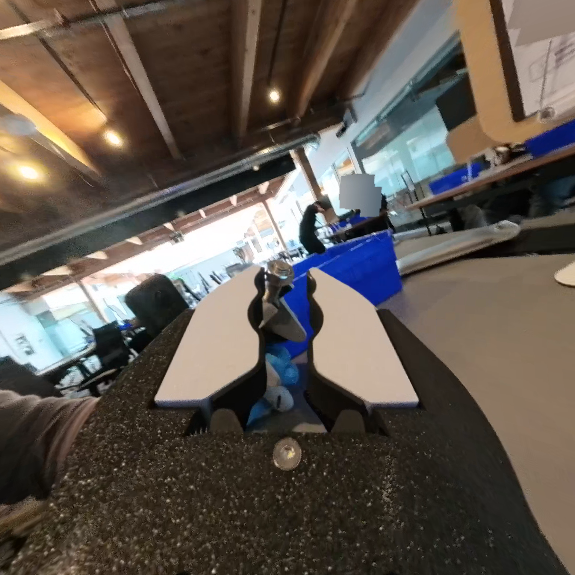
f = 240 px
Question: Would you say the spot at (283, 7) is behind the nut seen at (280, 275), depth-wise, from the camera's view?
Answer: Yep

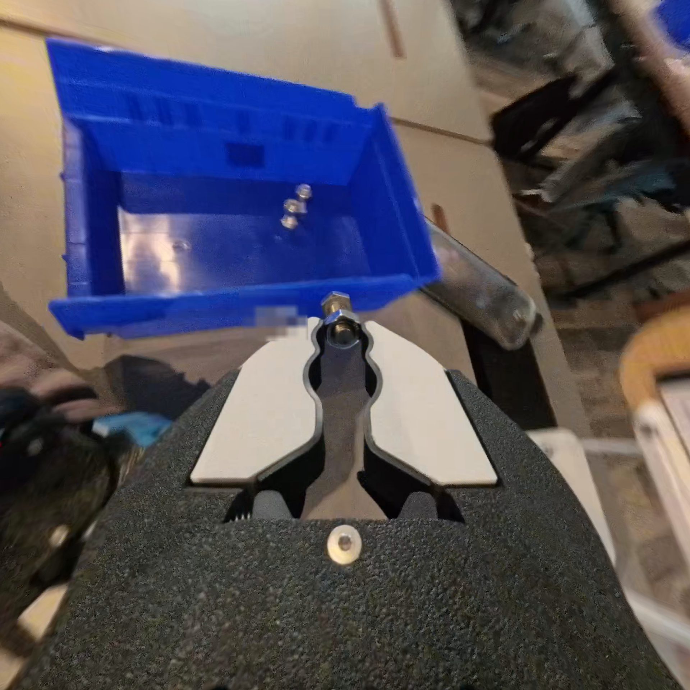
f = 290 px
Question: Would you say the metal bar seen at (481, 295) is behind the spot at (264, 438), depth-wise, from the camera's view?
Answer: Yep

